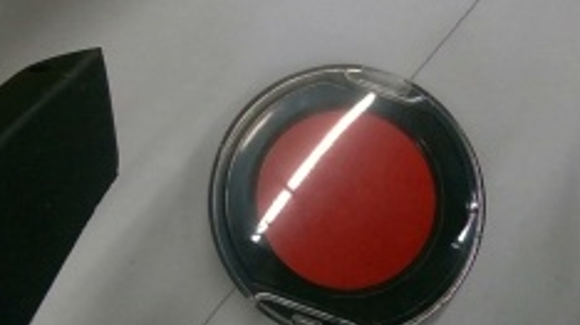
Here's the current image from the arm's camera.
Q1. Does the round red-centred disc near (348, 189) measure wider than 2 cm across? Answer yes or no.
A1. yes

